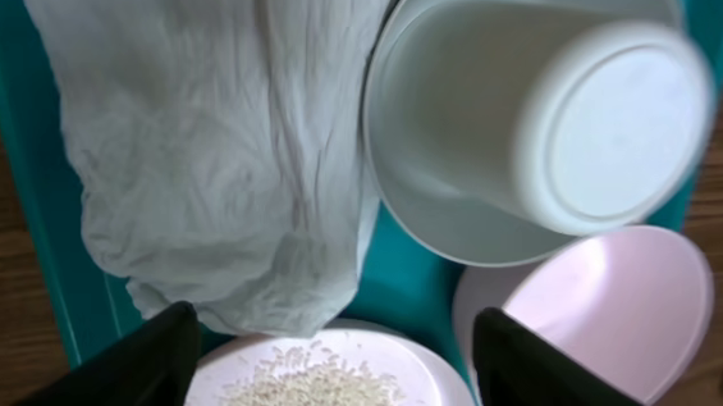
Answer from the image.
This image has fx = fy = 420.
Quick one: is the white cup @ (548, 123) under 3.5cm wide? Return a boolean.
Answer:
false
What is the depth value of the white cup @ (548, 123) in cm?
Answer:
roughly 9.7cm
